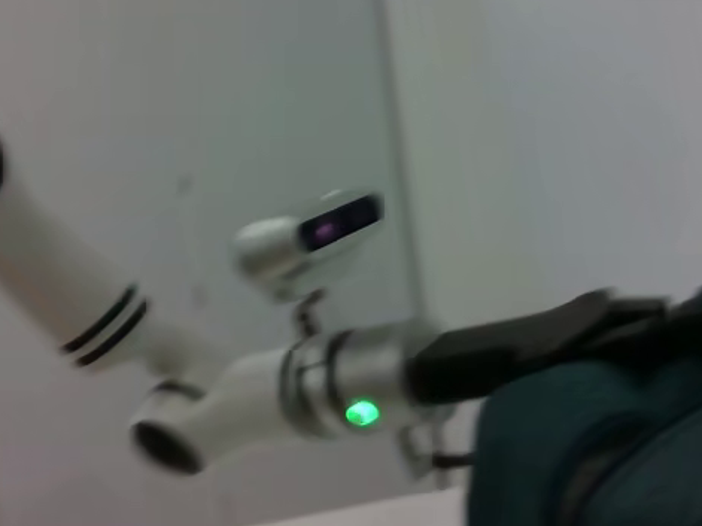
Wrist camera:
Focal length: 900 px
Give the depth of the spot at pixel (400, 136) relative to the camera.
1.39 m.
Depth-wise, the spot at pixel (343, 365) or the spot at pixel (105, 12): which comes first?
The spot at pixel (343, 365).
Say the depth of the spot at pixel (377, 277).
1.40 m.
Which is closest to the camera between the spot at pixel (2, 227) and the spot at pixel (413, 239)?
The spot at pixel (2, 227).
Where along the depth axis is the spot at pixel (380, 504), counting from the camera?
0.86 m.
